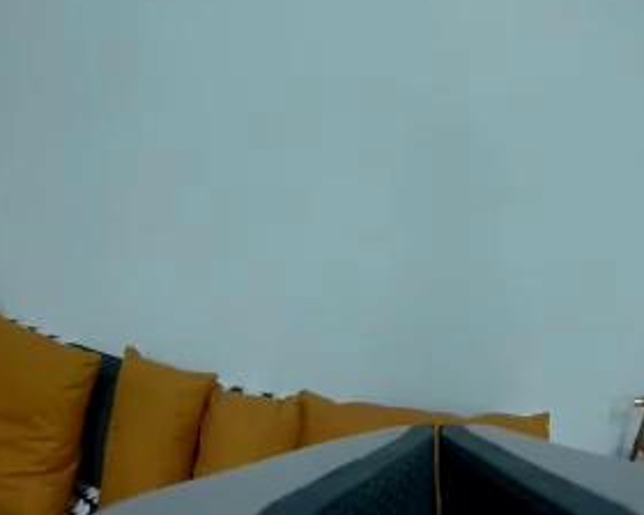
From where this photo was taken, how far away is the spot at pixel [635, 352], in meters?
0.649 m.

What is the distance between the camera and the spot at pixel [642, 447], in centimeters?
56.8 cm.

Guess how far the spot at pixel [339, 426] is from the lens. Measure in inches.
23.2 in.

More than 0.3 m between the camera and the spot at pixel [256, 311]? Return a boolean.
True

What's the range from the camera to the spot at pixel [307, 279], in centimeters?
67.7 cm.

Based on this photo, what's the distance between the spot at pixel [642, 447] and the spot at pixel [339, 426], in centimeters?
78.8 cm.

